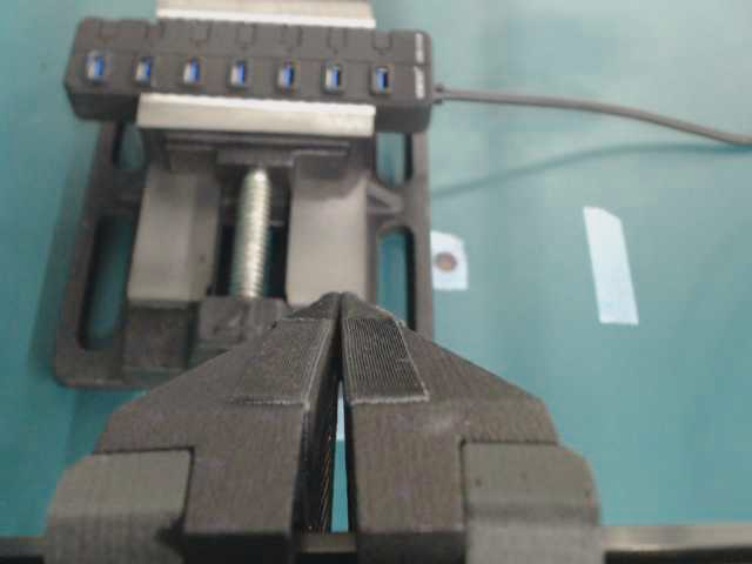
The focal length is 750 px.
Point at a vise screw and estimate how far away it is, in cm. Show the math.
Position in the image: (253, 235)
Edge pixels: (236, 231), (268, 234)
Span in the image = sqrt((268 - 236)^2 + (234 - 231)^2) = 32 px
Real span ≈ 1.2 cm
Distance = focal length * real span / span in the image = 750 * 1.2 / 32 = 28.1 cm
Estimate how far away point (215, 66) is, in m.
0.310
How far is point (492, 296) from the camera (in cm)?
33.6
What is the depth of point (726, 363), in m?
0.329
